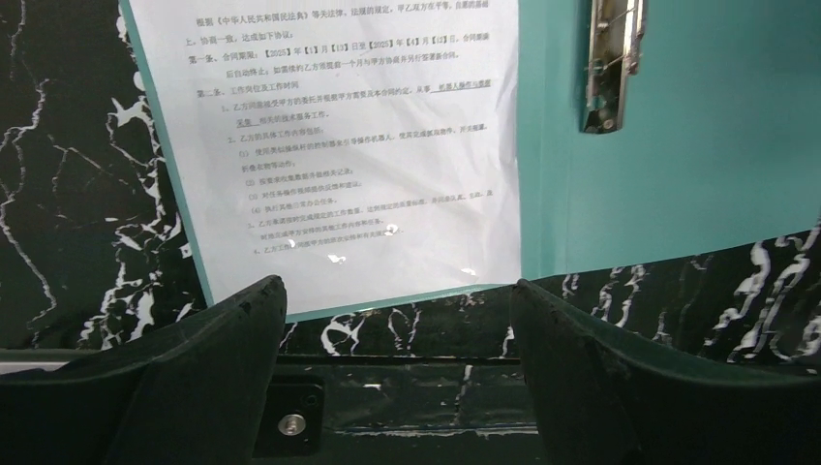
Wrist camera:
jaw tips to the paper at (337, 107) forward along the gripper's axis = 5.3 in
left or right from the gripper to the paper at (337, 107) = left
